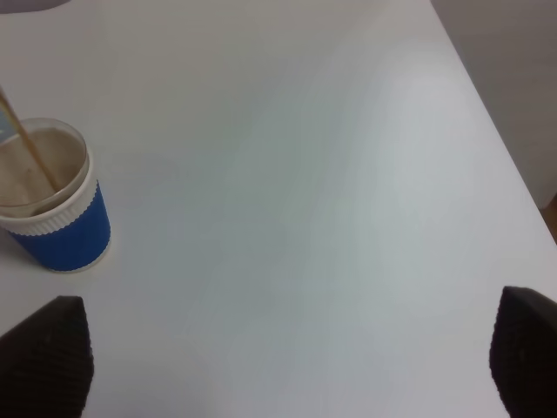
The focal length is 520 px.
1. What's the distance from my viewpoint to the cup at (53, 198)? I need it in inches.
12.7 inches
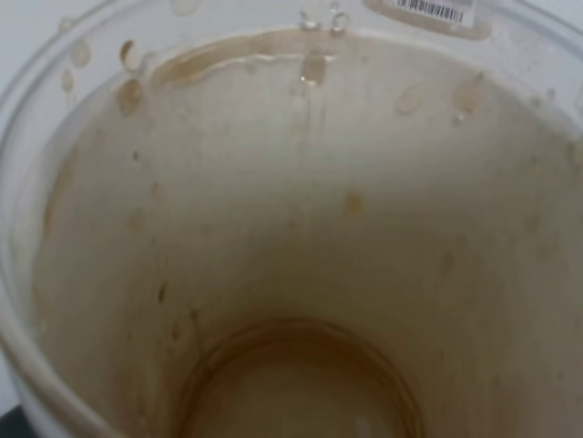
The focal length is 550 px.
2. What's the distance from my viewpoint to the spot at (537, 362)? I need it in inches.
4.0 inches
